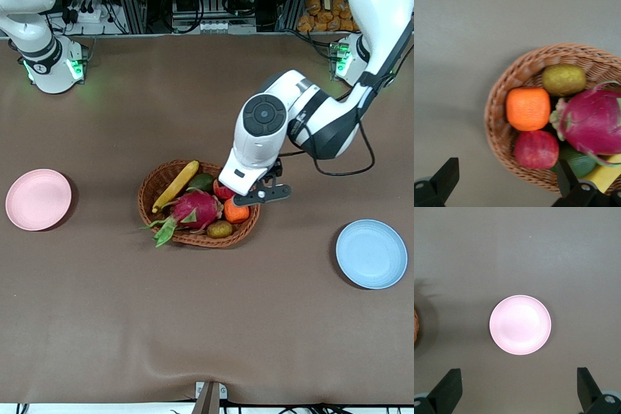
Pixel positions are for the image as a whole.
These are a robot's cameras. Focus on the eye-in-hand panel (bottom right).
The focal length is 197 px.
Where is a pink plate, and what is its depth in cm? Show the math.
Position in the image: (520, 324)
Edge pixels: (489, 324), (551, 324)
Apparent size = 551 - 489 = 62 px
Real size ≈ 19.9 cm
Depth = focal length * real size / apparent size = 197 * 19.9 / 62 = 63.2 cm
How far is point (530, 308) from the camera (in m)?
0.638
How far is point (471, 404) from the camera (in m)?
0.683
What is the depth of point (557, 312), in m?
0.651
